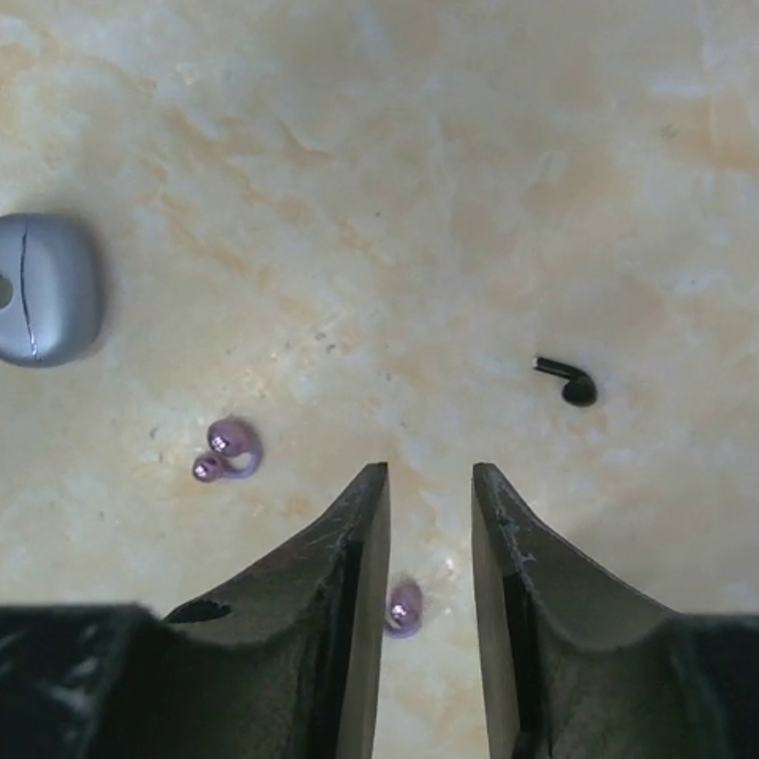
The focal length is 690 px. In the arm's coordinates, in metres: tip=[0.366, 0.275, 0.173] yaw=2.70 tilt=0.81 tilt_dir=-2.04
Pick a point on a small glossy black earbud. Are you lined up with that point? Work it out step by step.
Small glossy black earbud: pixel (581, 391)
Going straight down, the gripper lands at: (428, 409)
Gap right in the image ~ 0.067 m
Gap up in the image ~ 0.008 m
Image right, in the arm's axes = (cos(yaw), sin(yaw)) = (cos(2.70), sin(2.70)) = (-0.904, 0.427)
Image up, in the arm's axes = (-sin(yaw), cos(yaw)) = (-0.427, -0.904)
Move = gap right * image right + gap up * image up = 0.067 * (-0.904, 0.427) + 0.008 * (-0.427, -0.904) = (-0.064, 0.021) m
Target = tip + move = (0.366, 0.275) + (-0.064, 0.021) = (0.302, 0.296) m
Distance to move = sqrt((-0.064)**2 + 0.021**2) = 0.067 m
Lined up (within 0.02 m)? 0.067 >= 0.02, so no
